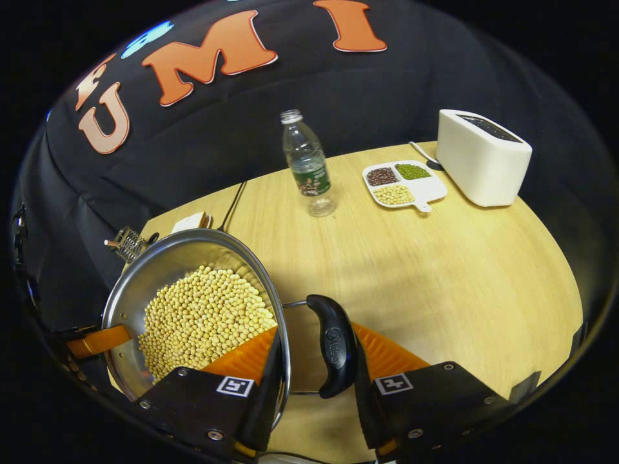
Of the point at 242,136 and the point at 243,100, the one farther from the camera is the point at 242,136.
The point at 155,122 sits 39.7 centimeters from the camera.
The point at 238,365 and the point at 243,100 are 58.8 centimeters apart.
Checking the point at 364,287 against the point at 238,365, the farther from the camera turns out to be the point at 364,287.
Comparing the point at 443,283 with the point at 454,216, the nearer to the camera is the point at 443,283.
